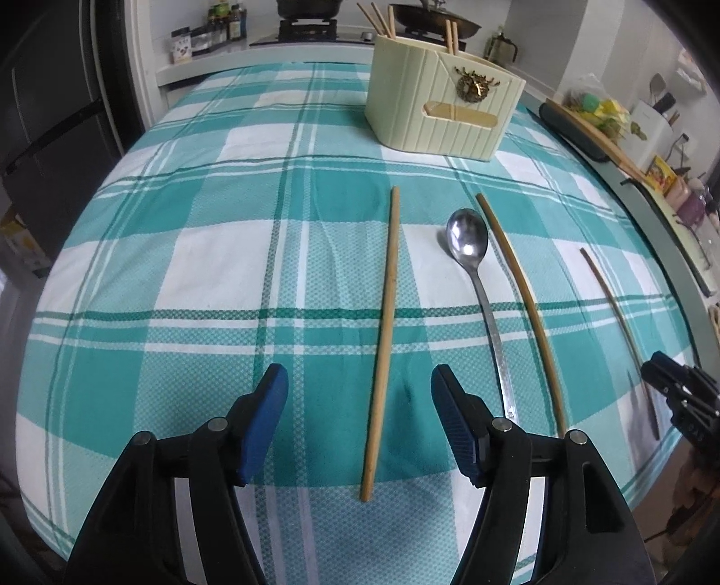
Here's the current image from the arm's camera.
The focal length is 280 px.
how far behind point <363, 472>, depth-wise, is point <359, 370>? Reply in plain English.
Along the optical axis, point <359, 370> lies beyond point <363, 472> by 2.9 centimeters.

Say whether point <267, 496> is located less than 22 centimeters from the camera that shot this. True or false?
true

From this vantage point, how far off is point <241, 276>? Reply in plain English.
The estimated depth of point <241, 276> from the camera is 16.8 centimeters.

